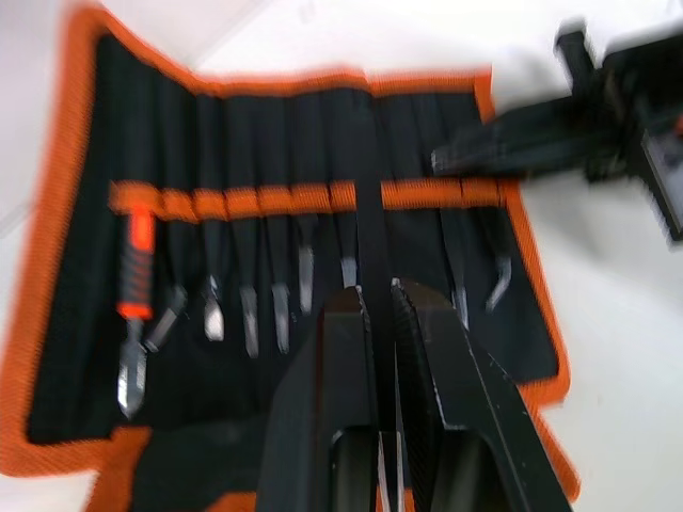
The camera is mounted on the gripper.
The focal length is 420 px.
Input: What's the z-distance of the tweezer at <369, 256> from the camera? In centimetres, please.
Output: 10cm
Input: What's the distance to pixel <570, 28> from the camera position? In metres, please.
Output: 0.19m
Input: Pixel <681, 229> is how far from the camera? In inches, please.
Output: 6in
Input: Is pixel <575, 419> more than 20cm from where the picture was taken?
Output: nope
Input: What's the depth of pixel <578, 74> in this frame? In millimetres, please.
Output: 181mm
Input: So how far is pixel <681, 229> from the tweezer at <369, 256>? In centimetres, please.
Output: 13cm
